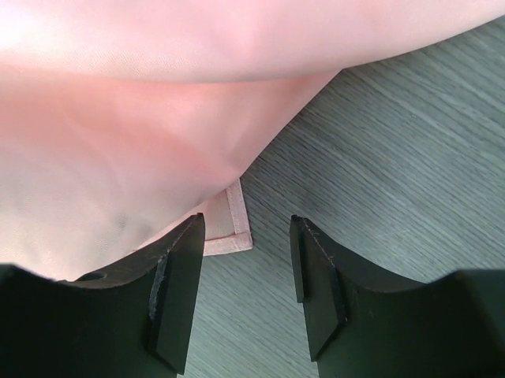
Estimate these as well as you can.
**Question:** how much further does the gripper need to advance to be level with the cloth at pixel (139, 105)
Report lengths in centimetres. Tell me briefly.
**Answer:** 3.8 cm in the pointing direction.

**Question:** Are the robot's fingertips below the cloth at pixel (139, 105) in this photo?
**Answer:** Yes.

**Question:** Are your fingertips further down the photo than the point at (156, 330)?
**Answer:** No.

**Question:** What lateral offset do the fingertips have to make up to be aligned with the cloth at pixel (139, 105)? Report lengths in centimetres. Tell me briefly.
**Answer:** 5.0 cm to the left, approximately.

